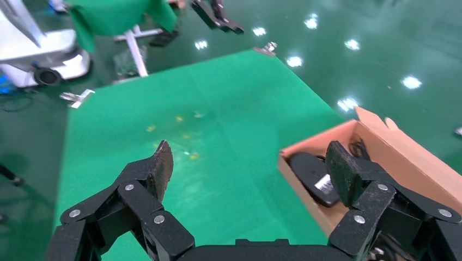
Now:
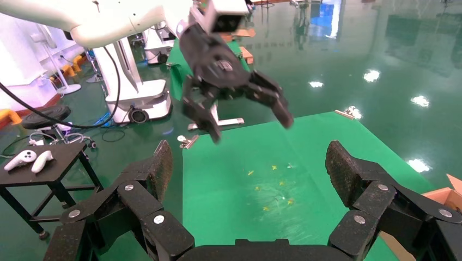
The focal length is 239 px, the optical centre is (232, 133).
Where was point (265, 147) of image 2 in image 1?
[171, 96]
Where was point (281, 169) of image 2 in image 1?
[187, 120]
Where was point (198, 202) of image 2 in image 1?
[80, 172]
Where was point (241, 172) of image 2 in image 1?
[139, 129]
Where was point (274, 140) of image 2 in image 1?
[183, 87]
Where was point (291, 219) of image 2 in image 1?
[192, 177]
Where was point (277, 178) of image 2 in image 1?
[181, 130]
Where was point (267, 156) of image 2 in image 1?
[172, 107]
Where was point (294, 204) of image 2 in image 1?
[198, 158]
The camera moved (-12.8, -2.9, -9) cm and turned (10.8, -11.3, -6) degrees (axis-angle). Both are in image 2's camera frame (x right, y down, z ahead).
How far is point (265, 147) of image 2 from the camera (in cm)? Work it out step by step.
Same point in image 1: (171, 96)
Lens distortion: small
Without the rotation = (171, 96) rotated by (-10.8, 11.3, 6) degrees = (222, 138)
Parallax in x = 222 - 265 = -43 px
Pixels from centre = 222 - 232 = -10 px
Depth = (focal length × move right - pixels from centre × move ahead) / parallax = (239 × (-12.8) - (-10) × (-9)) / (-43) = (-3059.2 - 90) / (-43) = -3149.2 / (-43) = 73.2 cm
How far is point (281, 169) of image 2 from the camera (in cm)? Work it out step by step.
Same point in image 1: (187, 120)
Lens distortion: small
Without the rotation = (187, 120) rotated by (-10.8, 11.3, 6) degrees = (234, 163)
Parallax in x = 234 - 281 = -47 px
Pixels from centre = 234 - 232 = 2 px
Depth = (focal length × move right - pixels from centre × move ahead) / parallax = (239 × (-12.8) - 2 × (-9)) / (-47) = (-3059.2 - (-18)) / (-47) = -3041.2 / (-47) = 64.7 cm
